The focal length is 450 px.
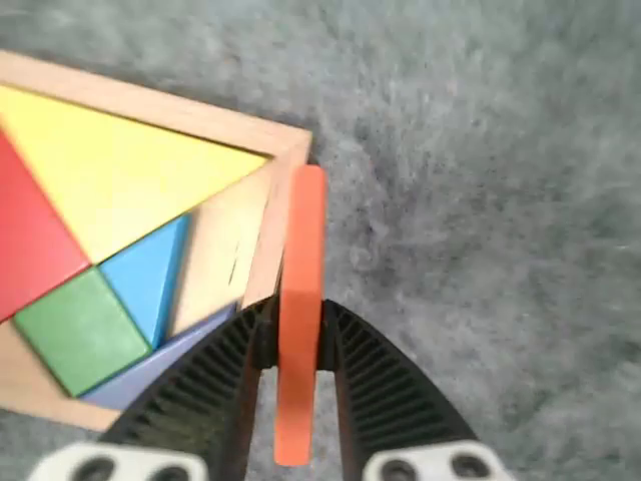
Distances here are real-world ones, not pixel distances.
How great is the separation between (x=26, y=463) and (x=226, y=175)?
14.1 cm

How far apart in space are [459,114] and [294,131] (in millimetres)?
56

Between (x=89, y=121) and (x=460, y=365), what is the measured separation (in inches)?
5.97

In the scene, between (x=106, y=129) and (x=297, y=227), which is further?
(x=106, y=129)

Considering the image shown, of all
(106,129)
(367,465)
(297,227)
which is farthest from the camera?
(106,129)

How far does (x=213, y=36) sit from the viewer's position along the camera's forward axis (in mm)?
151

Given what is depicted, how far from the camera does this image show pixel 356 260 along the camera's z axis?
0.160 meters

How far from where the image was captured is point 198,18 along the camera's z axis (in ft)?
0.494

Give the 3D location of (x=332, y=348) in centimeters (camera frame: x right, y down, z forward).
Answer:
(0.0, 2.7, 11.4)

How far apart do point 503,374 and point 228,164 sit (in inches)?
4.83

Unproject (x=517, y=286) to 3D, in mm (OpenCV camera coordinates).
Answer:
(66, 16, 160)

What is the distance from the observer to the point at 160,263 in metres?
0.152

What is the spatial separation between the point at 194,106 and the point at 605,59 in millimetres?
136

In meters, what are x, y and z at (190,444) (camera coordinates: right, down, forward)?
(-0.024, 0.035, 0.079)

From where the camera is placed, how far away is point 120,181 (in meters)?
0.148

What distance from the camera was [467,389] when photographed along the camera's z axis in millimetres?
167

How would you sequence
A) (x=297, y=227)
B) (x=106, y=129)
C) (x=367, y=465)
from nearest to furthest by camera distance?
(x=367, y=465)
(x=297, y=227)
(x=106, y=129)

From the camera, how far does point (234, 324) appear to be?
113 millimetres

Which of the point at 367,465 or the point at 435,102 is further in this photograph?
the point at 435,102

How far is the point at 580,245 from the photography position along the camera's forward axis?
6.20 inches

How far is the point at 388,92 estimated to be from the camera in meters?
0.152
